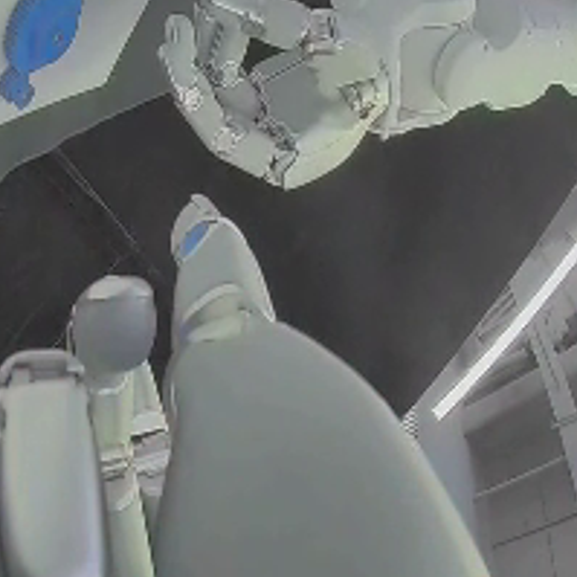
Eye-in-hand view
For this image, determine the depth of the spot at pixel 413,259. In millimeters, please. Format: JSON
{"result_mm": 1139}
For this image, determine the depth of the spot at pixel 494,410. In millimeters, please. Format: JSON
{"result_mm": 2906}
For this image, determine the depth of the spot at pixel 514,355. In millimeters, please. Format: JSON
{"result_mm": 2929}
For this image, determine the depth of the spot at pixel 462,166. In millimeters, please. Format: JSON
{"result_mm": 1059}
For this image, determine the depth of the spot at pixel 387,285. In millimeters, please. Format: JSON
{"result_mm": 1151}
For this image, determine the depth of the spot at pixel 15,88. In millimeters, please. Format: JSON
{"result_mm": 216}
